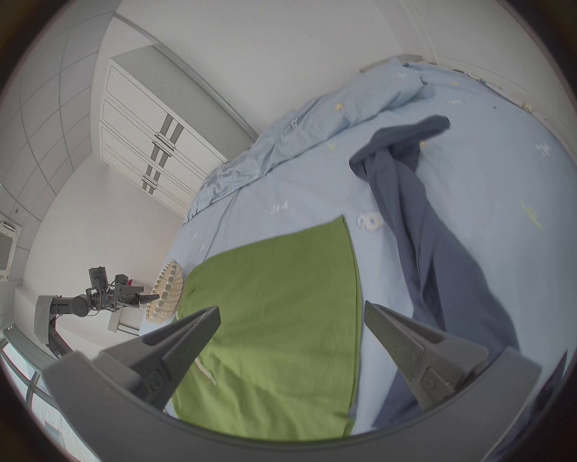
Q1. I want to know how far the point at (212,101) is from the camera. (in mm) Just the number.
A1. 1120

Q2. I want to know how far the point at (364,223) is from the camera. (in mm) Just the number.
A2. 217

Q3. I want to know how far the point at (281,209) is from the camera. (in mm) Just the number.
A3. 368

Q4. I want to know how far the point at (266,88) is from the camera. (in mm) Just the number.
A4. 1046

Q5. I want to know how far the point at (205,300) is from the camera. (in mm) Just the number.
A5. 315

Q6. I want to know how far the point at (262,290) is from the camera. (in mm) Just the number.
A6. 249

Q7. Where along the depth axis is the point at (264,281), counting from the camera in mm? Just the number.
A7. 260

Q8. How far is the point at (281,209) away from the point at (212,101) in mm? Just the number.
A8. 1568

